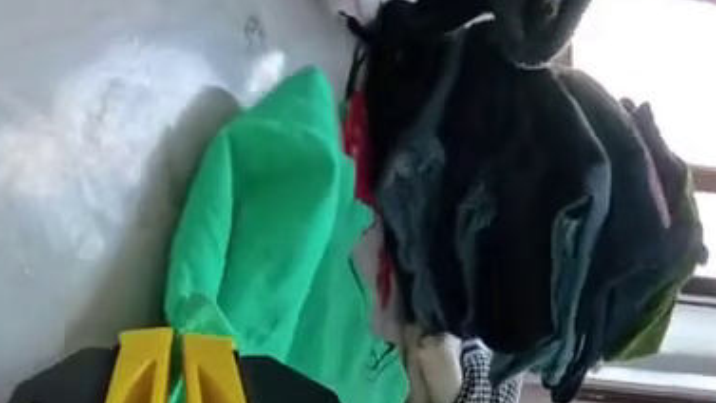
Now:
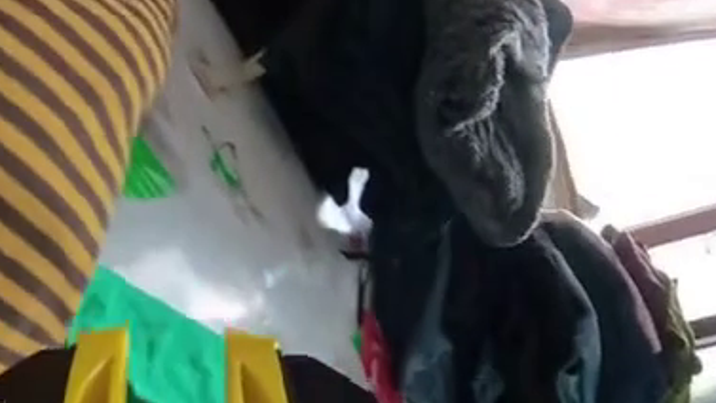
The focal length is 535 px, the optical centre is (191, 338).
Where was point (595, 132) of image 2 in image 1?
[615, 51]
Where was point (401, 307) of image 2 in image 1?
[395, 102]
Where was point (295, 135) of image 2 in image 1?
out of view
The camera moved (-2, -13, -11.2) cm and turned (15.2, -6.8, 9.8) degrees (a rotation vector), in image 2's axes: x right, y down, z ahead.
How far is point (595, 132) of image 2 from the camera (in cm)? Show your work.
Match in image 1: (615, 51)
Lens distortion: too large to triangulate
Estimated depth ≈ 175.1 cm
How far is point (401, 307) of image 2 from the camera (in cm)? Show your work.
Match in image 1: (395, 102)
Lens distortion: too large to triangulate
Estimated depth ≈ 73.4 cm
